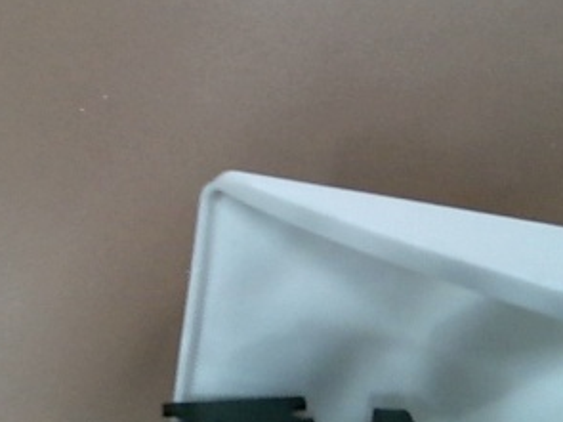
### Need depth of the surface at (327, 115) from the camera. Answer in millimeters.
302 millimeters.

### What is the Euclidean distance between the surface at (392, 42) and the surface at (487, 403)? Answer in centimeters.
15.8 centimeters.

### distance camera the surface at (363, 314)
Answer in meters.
0.174 meters.

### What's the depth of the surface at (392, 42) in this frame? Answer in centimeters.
29.2 centimeters.

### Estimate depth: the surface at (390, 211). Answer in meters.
0.142 meters.

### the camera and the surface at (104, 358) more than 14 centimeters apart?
Yes.

